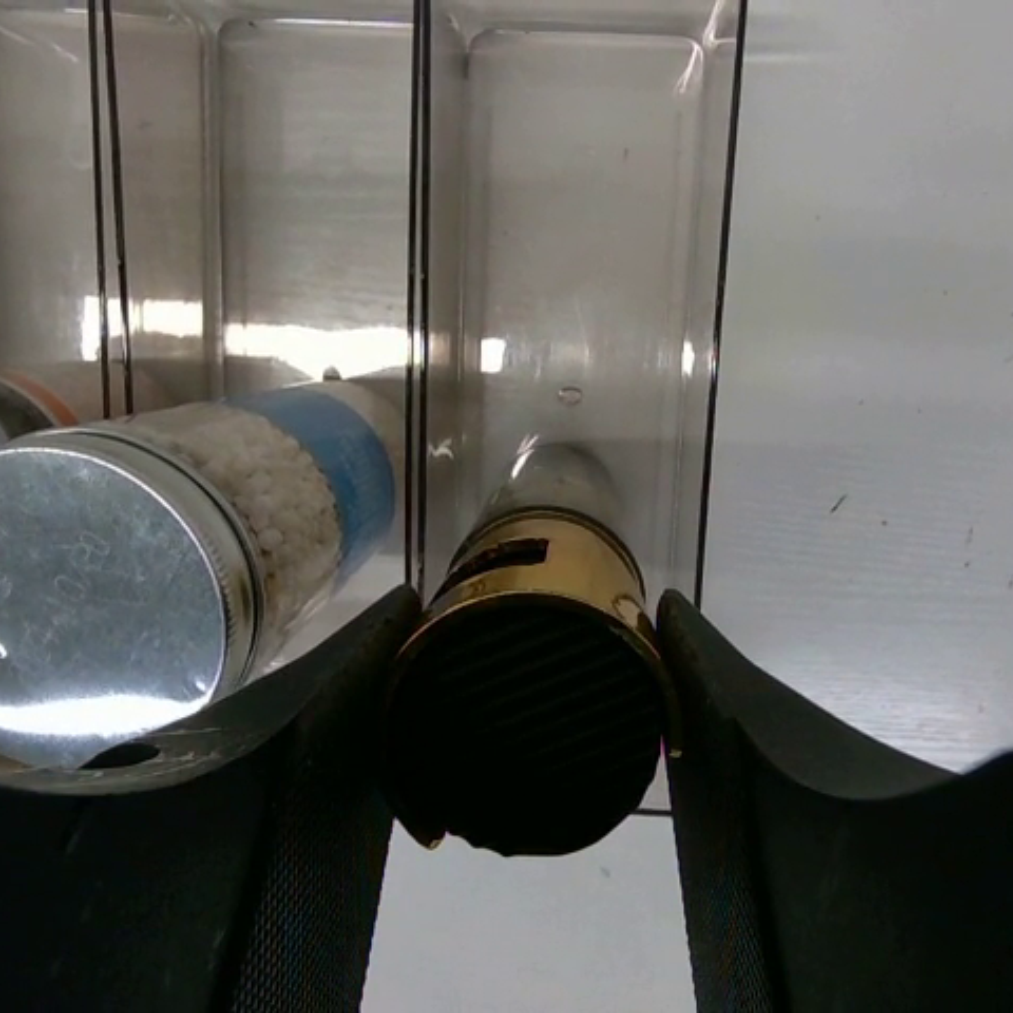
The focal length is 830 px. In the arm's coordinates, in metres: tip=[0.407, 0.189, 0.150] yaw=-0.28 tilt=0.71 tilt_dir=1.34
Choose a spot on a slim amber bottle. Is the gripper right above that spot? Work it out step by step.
Slim amber bottle: pixel (526, 729)
Where the gripper would land: (537, 606)
Error right in the picture: about 0.002 m
Error up in the picture: about -0.007 m
Picture right, in the arm's axes = (cos(yaw), sin(yaw)) = (cos(-0.28), sin(-0.28)) = (0.961, -0.276)
Picture up, in the arm's axes = (-sin(yaw), cos(yaw)) = (0.276, 0.961)
Move = error right * picture right + error up * picture up = 0.002 * (0.961, -0.276) + (-0.007) * (0.276, 0.961) = (0.000, -0.007) m
Goal = tip + move = (0.407, 0.189) + (0.000, -0.007) = (0.407, 0.182) m
Distance to move = sqrt(0.000^2 + (-0.007)^2) = 0.007 m
Lined up (within 0.02 m)? 0.007 < 0.02, so yes
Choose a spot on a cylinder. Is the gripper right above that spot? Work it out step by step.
Cylinder: pixel (77, 602)
Where the gripper would land: (537, 606)
Error right in the picture: about -0.074 m
Error up in the picture: about 0.004 m
Picture right, in the arm's axes = (cos(yaw), sin(yaw)) = (cos(-0.28), sin(-0.28)) = (0.961, -0.276)
Picture up, in the arm's axes = (-sin(yaw), cos(yaw)) = (0.276, 0.961)
Move = error right * picture right + error up * picture up = -0.074 * (0.961, -0.276) + 0.004 * (0.276, 0.961) = (-0.070, 0.024) m
Goal = tip + move = (0.407, 0.189) + (-0.070, 0.024) = (0.337, 0.213) m
Distance to move = sqrt((-0.070)^2 + 0.024^2) = 0.074 m
Lined up (within 0.02 m)? 0.074 >= 0.02, so no
